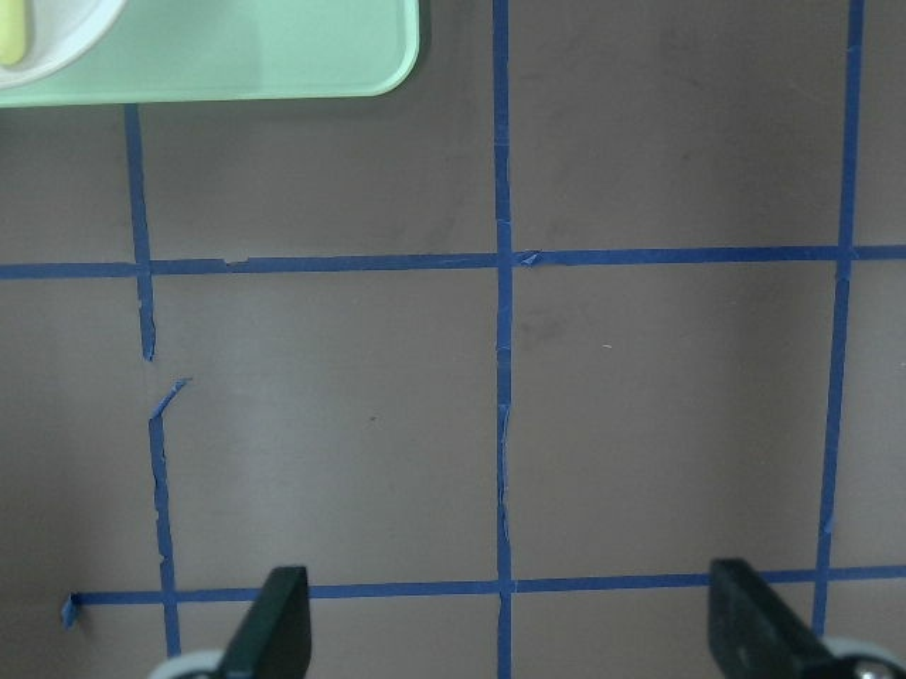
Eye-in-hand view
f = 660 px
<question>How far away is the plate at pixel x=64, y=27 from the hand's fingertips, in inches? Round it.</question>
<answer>The Euclidean distance from the gripper fingertips to the plate at pixel x=64, y=27 is 18 in.</answer>
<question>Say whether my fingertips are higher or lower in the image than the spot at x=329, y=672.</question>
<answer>In the image, the fingertips appear higher than the spot at x=329, y=672.</answer>
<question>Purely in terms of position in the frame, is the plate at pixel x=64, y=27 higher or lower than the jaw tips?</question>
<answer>In the frame, the plate at pixel x=64, y=27 appears higher than the jaw tips.</answer>
